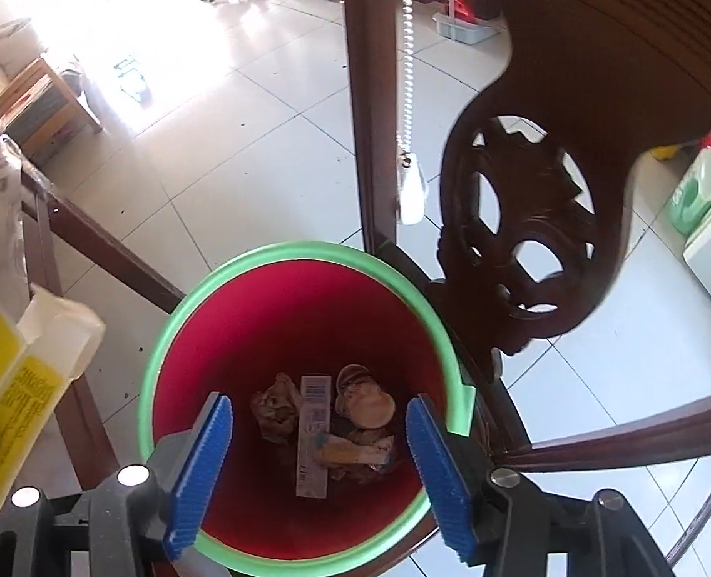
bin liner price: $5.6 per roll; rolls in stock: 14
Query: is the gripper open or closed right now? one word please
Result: open
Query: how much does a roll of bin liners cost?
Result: a roll of bin liners costs $5.6.
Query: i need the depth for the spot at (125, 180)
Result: Relative to the camera, the spot at (125, 180) sits at a depth of 141.5 centimeters.
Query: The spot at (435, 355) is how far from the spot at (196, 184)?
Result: A string stretched from the spot at (196, 184) to the spot at (435, 355) would measure 130.3 centimeters.
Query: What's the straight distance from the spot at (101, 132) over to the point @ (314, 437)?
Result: As the crow flies, the spot at (101, 132) to the point @ (314, 437) is 208.5 centimeters.
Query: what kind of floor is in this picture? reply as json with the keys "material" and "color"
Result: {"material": "tile", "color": "white"}
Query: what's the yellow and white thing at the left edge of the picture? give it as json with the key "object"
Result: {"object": "box"}
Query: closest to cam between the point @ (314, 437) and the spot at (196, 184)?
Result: Checking the point @ (314, 437) against the spot at (196, 184), the one with less depth is the point @ (314, 437).
